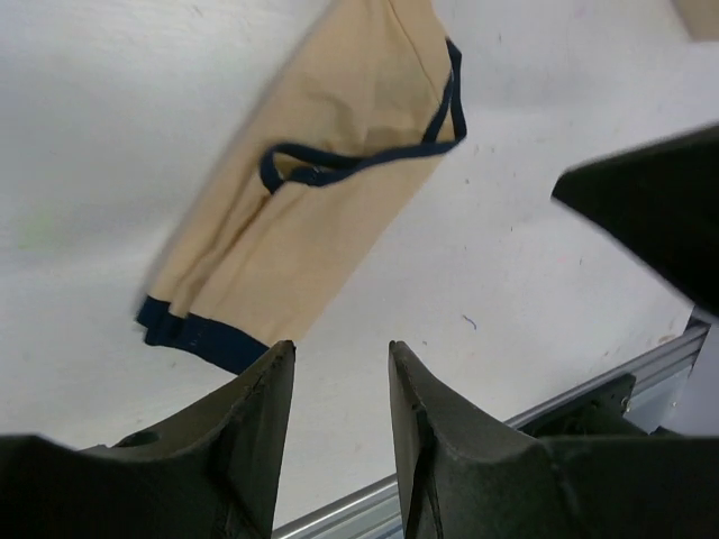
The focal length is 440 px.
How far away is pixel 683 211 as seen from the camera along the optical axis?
150 mm

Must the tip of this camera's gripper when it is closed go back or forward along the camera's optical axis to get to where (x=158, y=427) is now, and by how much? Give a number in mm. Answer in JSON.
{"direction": "back", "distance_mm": 70}

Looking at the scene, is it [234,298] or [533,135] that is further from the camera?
[533,135]

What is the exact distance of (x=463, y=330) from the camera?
1.132 ft

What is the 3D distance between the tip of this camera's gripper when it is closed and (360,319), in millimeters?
136

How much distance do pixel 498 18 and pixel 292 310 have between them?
206 mm

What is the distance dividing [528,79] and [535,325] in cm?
21.4

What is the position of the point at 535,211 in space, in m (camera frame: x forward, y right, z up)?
(0.336, 0.130, 0.047)

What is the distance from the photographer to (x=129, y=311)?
0.21 m

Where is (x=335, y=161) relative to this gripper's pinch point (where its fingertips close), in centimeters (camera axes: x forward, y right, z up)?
(6.1, -0.7, 7.8)

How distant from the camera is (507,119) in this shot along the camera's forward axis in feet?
0.94

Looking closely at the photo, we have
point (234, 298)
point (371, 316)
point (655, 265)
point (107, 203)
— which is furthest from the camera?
point (371, 316)

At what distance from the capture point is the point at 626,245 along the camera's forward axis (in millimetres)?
169

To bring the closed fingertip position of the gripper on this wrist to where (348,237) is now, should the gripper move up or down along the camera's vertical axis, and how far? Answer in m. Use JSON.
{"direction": "up", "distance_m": 0.044}

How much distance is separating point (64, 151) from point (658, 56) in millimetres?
413

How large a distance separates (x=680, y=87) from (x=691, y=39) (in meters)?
0.04

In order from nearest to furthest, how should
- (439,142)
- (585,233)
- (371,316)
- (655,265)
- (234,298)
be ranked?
(655,265) < (234,298) < (439,142) < (371,316) < (585,233)

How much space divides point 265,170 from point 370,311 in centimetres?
12.4

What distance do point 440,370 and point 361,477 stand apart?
10.7cm

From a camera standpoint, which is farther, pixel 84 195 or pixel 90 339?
pixel 90 339

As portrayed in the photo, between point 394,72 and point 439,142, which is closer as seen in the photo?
point 394,72

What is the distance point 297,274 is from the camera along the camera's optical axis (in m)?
0.23

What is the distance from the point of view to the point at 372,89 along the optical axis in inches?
8.35

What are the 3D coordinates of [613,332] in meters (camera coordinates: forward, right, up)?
(0.494, 0.281, -0.068)

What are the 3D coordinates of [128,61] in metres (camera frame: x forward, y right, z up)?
(0.170, -0.094, 0.083)

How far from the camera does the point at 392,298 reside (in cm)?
29.2

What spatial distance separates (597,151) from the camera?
0.35 meters
